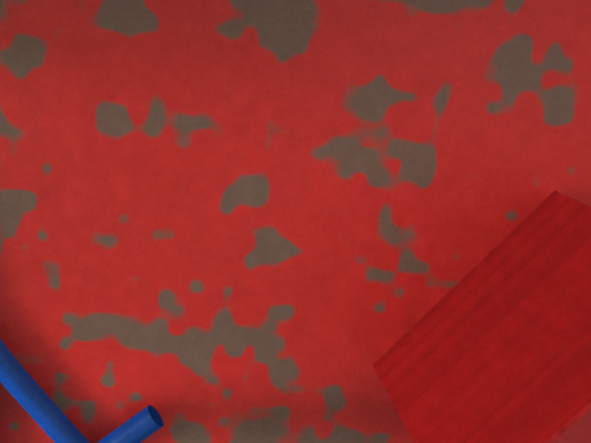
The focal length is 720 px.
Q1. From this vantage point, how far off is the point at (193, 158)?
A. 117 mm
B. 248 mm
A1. A

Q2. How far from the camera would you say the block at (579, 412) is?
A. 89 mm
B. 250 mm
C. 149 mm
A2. A

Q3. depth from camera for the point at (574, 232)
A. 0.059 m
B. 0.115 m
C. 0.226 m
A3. B

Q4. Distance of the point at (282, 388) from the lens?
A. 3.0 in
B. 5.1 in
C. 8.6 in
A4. B

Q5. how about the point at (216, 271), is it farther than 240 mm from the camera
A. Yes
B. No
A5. B

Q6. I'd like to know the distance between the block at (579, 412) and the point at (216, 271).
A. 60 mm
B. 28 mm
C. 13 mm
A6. A

